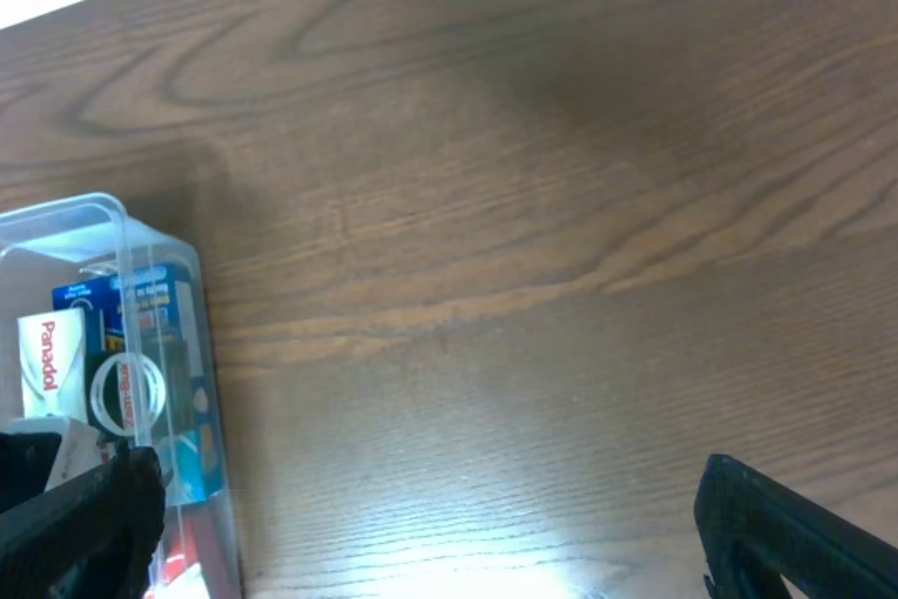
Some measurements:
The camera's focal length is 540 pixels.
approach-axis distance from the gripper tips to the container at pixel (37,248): 290 mm.
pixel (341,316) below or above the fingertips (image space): Above.
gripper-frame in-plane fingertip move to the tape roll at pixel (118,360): Left: 210 mm; down: 117 mm.
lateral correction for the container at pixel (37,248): Left.
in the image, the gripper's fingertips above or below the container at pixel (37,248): Below.
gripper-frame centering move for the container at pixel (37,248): Left: 284 mm; down: 57 mm.
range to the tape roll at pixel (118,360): 360 mm.
